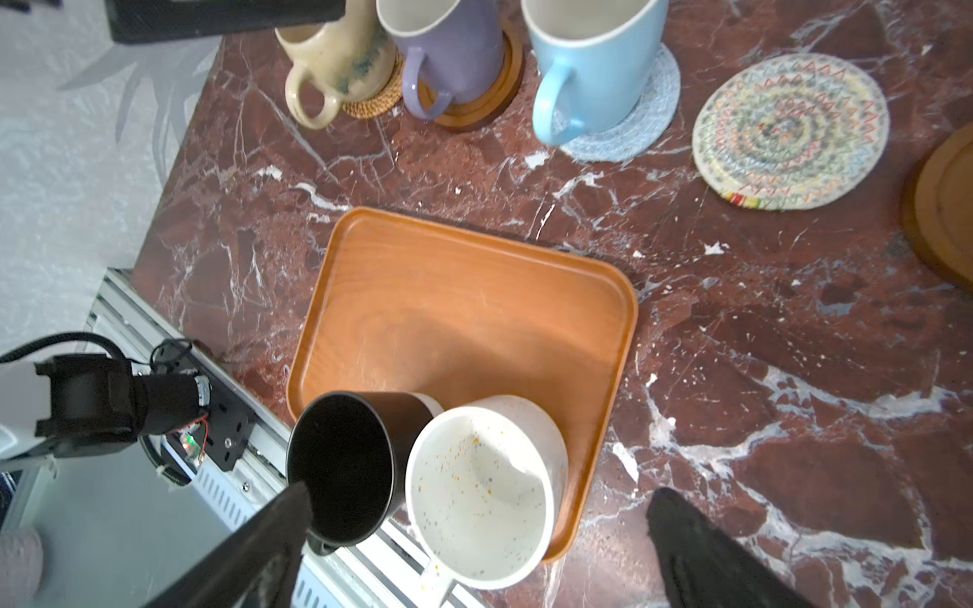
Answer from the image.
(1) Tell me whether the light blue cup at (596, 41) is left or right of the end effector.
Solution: Right.
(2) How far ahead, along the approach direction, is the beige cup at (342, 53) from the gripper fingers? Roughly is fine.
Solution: 31 cm.
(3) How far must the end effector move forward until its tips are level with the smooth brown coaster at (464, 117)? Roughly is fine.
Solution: 31 cm.
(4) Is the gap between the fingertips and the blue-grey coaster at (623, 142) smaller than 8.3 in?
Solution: No.
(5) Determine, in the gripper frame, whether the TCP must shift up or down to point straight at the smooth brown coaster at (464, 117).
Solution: Up.
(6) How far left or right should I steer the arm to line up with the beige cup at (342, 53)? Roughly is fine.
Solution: Left by 11 cm.
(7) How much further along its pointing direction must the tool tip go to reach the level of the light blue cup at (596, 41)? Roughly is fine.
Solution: 17 cm.
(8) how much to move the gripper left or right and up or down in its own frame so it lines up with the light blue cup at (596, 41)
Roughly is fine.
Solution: Right by 7 cm and up by 12 cm.
